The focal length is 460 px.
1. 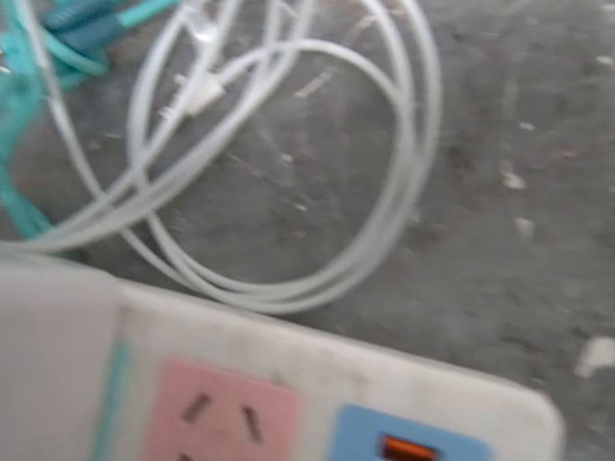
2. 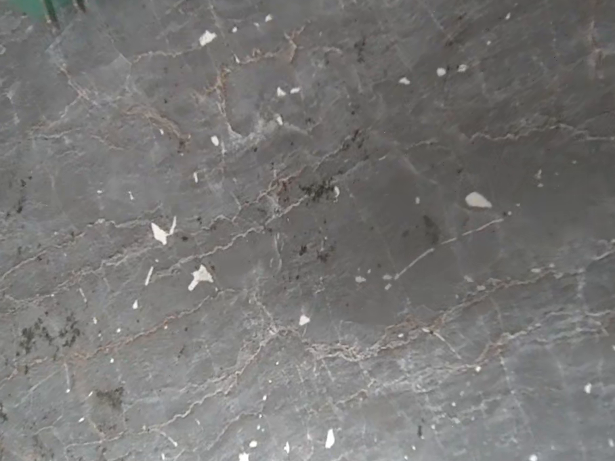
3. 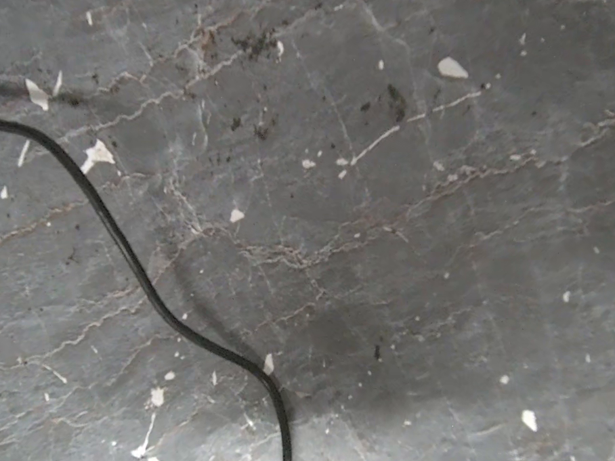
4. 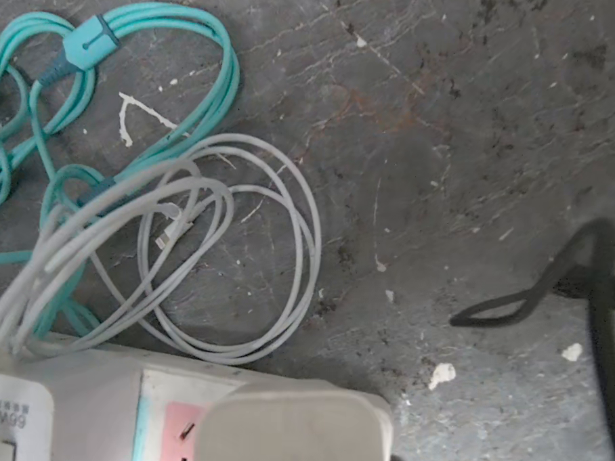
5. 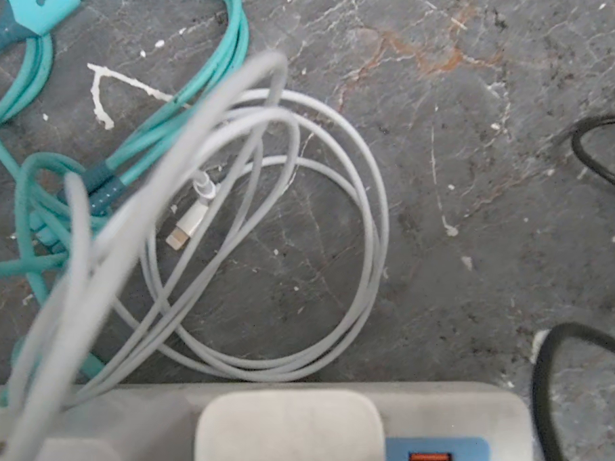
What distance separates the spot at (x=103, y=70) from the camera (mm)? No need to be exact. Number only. 183
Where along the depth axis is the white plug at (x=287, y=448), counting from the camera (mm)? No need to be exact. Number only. 70
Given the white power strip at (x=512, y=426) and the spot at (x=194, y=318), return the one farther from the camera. spot at (x=194, y=318)
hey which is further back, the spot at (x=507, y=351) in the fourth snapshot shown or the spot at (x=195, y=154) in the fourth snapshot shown spot at (x=195, y=154) in the fourth snapshot shown
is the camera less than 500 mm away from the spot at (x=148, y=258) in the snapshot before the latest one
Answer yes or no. yes
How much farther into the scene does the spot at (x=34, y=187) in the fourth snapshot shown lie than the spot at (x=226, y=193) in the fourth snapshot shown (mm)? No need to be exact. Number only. 32
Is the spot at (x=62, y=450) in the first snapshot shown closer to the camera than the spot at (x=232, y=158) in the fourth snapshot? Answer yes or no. yes
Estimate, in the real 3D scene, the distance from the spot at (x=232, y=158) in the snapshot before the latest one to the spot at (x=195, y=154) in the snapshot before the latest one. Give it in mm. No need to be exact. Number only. 17
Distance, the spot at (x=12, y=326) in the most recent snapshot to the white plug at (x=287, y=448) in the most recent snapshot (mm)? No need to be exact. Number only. 142
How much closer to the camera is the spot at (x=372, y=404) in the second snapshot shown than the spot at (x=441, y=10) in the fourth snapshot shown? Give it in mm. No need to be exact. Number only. 42
